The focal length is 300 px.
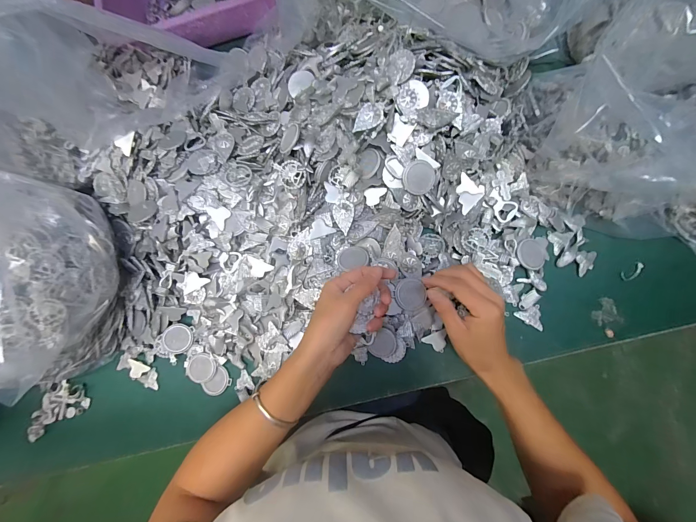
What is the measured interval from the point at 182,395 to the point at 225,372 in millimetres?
70

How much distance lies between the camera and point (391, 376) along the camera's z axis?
39.6 centimetres

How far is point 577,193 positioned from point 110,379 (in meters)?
0.692

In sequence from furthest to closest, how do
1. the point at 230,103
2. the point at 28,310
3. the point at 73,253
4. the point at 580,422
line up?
the point at 580,422
the point at 230,103
the point at 73,253
the point at 28,310

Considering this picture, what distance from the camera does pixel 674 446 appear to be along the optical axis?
96.9 cm

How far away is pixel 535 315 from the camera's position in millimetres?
379

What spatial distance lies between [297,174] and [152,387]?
369mm

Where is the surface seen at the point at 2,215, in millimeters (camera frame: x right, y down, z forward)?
(-409, -54, 360)

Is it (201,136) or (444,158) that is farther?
(201,136)

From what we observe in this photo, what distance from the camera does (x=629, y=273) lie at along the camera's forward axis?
368 millimetres

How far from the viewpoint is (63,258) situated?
378 mm

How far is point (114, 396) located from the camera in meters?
0.448

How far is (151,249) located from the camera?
1.408 ft

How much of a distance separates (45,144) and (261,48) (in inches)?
14.30

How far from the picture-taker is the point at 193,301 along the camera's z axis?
1.340ft

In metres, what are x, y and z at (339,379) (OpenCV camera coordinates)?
(-0.012, 0.156, 0.398)

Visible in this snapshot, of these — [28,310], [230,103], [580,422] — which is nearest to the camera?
[28,310]

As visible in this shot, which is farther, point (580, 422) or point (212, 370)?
point (580, 422)

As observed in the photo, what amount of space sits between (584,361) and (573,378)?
2.68 inches

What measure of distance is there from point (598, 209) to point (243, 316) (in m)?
0.470

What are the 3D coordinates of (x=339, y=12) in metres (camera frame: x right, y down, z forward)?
(-0.013, -0.379, 0.465)

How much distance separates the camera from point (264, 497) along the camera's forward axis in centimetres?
23.9

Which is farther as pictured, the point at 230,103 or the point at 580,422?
the point at 580,422
